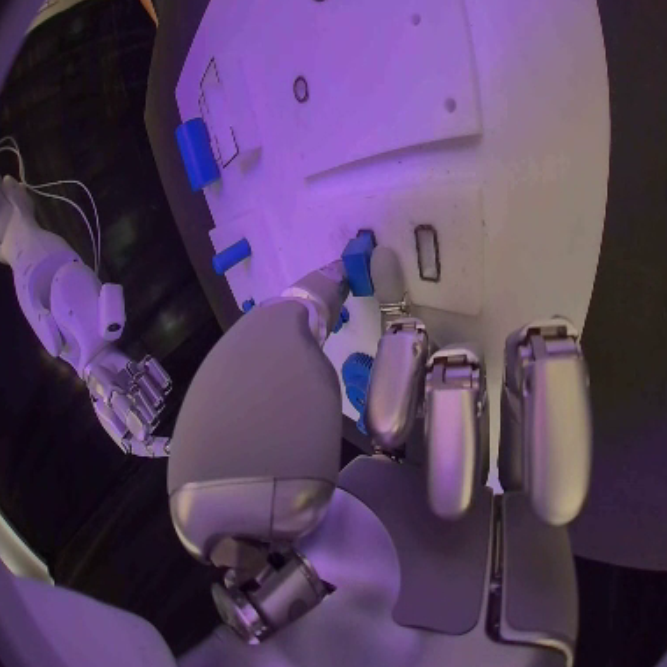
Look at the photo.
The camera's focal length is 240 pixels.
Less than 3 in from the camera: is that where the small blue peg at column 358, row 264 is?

No

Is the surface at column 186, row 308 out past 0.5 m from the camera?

Yes

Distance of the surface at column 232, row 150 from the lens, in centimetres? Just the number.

15.4

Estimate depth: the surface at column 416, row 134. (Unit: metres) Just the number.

0.081

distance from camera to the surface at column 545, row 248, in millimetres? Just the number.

71

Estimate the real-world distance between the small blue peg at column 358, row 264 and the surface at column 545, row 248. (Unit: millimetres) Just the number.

86

